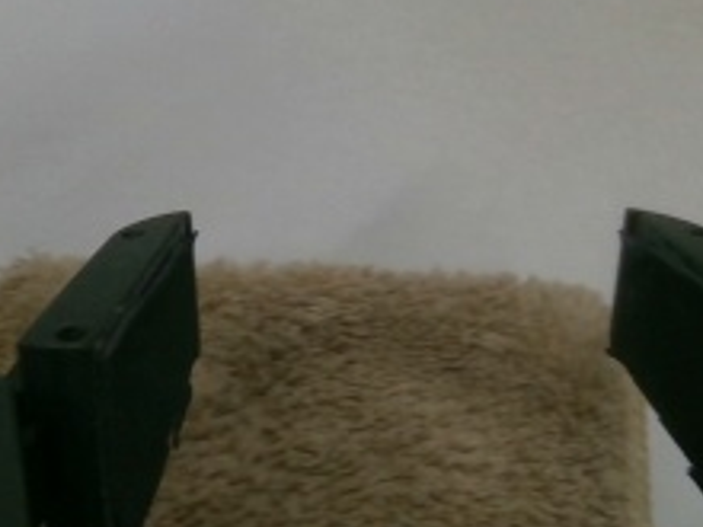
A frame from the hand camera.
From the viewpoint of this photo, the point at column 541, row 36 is 20 cm away.
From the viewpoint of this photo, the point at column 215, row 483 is 11 cm away.
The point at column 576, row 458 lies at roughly 11 cm from the camera.
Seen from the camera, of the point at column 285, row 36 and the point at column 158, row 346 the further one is the point at column 285, row 36.
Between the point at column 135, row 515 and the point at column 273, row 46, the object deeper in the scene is the point at column 273, row 46.
